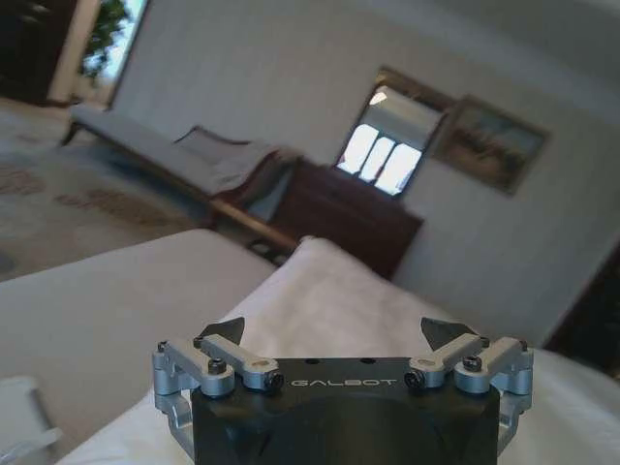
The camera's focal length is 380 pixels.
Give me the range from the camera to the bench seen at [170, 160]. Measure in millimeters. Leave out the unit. 3105
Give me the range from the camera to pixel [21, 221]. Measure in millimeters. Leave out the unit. 1899
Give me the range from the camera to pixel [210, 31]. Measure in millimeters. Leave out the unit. 3640
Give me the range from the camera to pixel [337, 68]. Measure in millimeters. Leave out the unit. 3487
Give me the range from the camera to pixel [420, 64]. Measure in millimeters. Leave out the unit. 3360
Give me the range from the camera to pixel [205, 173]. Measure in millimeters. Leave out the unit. 3172
